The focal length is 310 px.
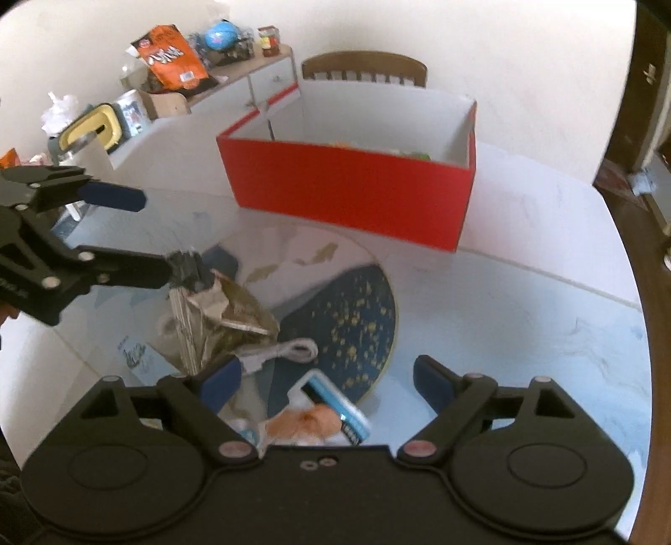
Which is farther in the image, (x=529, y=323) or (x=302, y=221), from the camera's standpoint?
(x=302, y=221)

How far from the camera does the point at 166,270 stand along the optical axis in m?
0.153

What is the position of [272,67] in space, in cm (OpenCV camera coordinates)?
(-21.2, -83.3, 96.2)

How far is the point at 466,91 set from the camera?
894 mm

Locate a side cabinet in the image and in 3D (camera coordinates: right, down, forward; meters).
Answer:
(235,87), at (-0.303, -0.647, 0.837)

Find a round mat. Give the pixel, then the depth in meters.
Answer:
[352,318], 0.287 meters

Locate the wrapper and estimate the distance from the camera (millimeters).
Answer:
[226,318], 249 millimeters

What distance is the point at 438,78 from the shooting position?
90.3 centimetres

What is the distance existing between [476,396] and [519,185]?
44.3 cm

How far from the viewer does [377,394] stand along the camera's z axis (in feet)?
0.793

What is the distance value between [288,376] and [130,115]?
84.9 centimetres

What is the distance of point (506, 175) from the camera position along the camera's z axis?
0.410m

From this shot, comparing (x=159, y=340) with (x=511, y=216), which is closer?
(x=159, y=340)

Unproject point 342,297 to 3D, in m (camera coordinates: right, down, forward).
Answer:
(0.013, 0.010, 0.303)

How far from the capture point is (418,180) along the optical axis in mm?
266

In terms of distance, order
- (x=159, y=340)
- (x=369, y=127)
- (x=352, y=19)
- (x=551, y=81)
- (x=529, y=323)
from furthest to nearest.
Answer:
(x=352, y=19) → (x=551, y=81) → (x=369, y=127) → (x=159, y=340) → (x=529, y=323)

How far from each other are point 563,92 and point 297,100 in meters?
0.984

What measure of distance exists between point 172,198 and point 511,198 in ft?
1.685

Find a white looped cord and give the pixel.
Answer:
(293, 350)

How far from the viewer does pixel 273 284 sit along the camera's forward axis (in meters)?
0.320

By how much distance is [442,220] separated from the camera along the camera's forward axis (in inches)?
11.52
